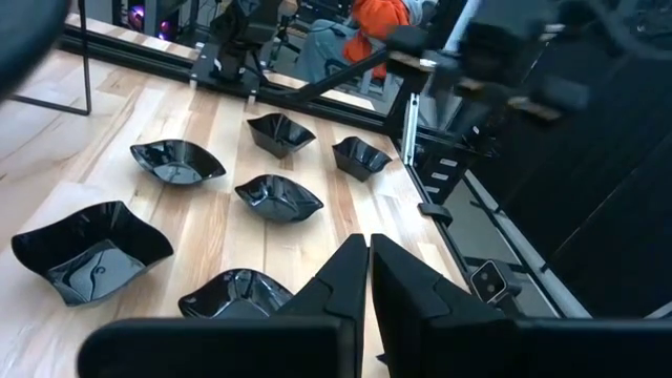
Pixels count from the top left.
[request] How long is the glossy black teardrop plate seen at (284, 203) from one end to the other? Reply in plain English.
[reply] My estimate is 8.8 cm.
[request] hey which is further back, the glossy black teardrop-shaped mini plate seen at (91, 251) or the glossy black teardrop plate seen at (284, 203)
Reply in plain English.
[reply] The glossy black teardrop plate is further away.
